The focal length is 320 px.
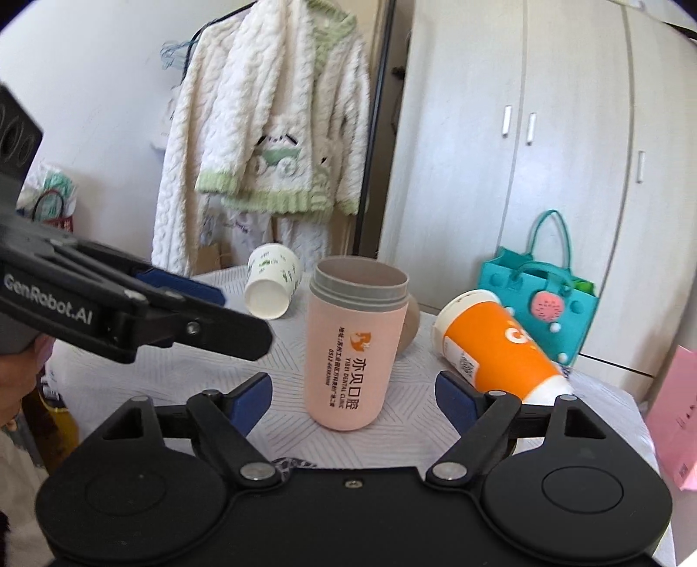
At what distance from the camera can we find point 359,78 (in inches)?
31.14

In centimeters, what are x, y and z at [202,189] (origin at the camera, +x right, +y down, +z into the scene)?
(-33.3, -25.9, 64.1)

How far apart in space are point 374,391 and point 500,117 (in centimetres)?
87.9

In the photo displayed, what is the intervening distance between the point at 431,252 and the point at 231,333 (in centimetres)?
88.3

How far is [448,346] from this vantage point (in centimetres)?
30.2

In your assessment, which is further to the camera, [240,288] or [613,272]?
[613,272]

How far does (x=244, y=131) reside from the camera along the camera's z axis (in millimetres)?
602

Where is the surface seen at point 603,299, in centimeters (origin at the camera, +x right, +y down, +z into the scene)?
(73.7, -1.5, 74.3)

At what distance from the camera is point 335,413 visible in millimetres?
209

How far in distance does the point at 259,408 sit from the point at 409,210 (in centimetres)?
89.7

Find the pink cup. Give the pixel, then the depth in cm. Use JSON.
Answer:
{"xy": [350, 349], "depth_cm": 18.6}

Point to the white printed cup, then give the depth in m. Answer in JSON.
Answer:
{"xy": [272, 279], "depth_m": 0.345}

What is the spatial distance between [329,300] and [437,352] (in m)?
0.207

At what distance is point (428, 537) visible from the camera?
0.040 metres

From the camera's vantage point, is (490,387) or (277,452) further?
(490,387)

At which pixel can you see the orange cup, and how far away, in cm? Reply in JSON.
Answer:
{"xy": [500, 349], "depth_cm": 25.6}

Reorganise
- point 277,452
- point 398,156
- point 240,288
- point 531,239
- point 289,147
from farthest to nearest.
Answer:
1. point 398,156
2. point 531,239
3. point 289,147
4. point 240,288
5. point 277,452

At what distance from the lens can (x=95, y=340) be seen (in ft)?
0.229

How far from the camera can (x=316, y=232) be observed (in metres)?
1.058

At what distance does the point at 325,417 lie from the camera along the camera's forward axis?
214mm
